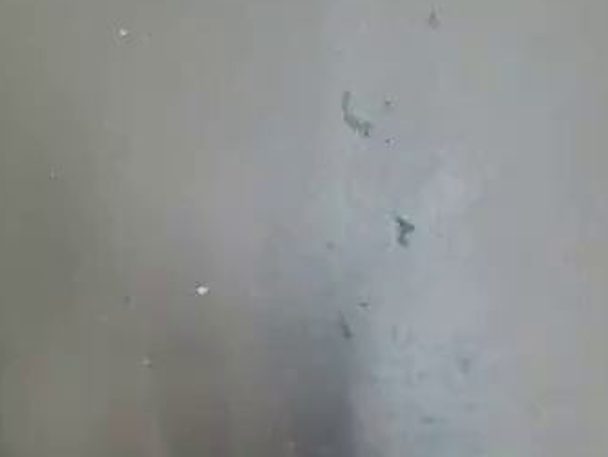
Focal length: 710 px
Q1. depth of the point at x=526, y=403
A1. about 18.9 centimeters

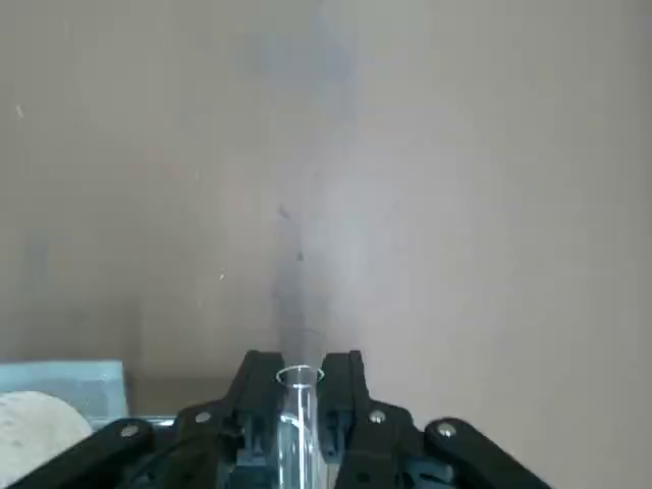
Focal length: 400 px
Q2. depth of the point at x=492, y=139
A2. about 30.4 centimeters

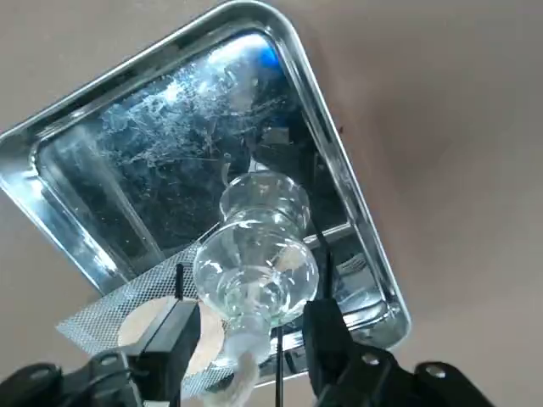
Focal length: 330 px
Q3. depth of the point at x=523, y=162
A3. about 20.7 centimeters

